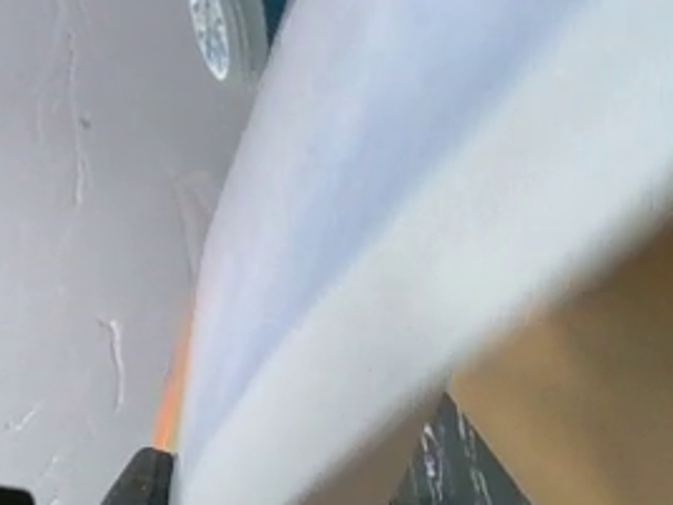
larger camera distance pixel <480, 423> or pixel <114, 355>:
pixel <114, 355>
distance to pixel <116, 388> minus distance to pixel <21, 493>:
25.6 centimeters
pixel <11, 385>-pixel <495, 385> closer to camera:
pixel <495, 385>
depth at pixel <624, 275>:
35.9 centimeters
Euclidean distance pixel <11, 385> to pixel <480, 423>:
29.4 centimeters
